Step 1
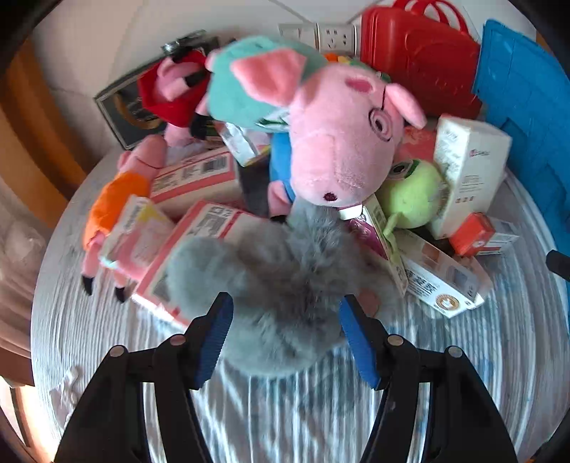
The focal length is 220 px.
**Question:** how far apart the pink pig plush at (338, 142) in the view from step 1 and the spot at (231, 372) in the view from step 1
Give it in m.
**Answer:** Roughly 0.186m.

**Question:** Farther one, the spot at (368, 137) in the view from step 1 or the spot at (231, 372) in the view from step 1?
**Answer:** That would be the spot at (231, 372) in the view from step 1.

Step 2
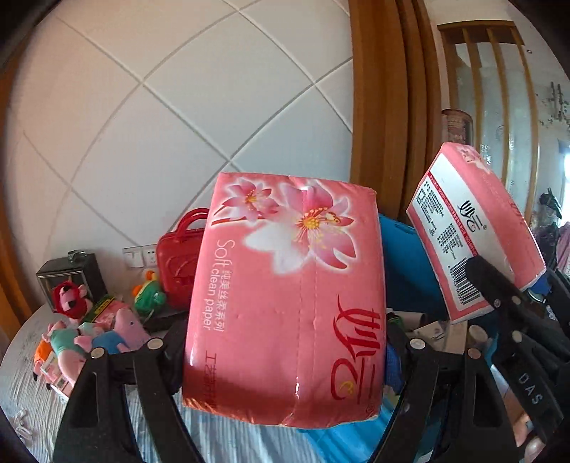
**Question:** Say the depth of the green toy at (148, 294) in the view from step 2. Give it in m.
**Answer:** Around 0.535m.

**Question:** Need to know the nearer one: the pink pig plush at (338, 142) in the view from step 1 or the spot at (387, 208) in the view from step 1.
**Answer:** The nearer one is the pink pig plush at (338, 142) in the view from step 1.

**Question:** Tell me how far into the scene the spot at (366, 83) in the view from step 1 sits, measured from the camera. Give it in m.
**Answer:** Somewhere near 0.101m.

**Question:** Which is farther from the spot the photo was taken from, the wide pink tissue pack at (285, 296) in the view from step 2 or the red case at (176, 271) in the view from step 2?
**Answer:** It would be the red case.

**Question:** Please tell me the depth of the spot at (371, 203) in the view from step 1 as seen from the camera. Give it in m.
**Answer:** It's roughly 0.121m from the lens.

